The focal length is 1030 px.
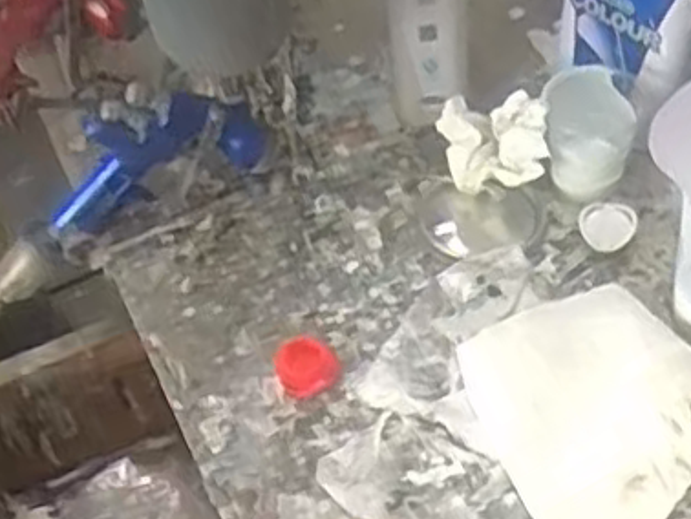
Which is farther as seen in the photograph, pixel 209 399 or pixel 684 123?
pixel 209 399

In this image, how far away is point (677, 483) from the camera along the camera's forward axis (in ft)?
1.939

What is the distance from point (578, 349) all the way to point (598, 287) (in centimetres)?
7.7

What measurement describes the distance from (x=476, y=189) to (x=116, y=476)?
1.129ft

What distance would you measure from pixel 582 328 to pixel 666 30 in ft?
0.754

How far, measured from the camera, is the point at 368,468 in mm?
650

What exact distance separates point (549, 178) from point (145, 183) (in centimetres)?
31.0

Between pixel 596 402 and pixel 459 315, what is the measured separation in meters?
0.121

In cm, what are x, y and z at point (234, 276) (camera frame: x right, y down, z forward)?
(-8.1, 1.4, 78.5)

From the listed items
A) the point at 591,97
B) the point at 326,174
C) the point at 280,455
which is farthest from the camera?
the point at 326,174

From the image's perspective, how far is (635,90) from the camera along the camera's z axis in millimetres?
778

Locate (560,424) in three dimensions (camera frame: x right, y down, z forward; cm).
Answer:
(13.5, 10.3, 62.7)

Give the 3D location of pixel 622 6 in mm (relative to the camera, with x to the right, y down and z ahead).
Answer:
(204, -184, 757)

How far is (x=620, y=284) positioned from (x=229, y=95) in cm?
30.2

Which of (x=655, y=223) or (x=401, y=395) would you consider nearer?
(x=401, y=395)

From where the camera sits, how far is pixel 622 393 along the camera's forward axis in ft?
2.048

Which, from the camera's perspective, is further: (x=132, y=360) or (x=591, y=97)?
(x=132, y=360)

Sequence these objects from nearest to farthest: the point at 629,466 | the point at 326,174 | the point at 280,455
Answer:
the point at 629,466 < the point at 280,455 < the point at 326,174

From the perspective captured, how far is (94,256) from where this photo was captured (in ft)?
2.664

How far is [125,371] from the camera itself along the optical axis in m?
0.890

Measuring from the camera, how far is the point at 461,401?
2.180 feet

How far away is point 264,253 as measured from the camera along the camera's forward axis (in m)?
0.790

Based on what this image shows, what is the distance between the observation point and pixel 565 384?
0.637 meters
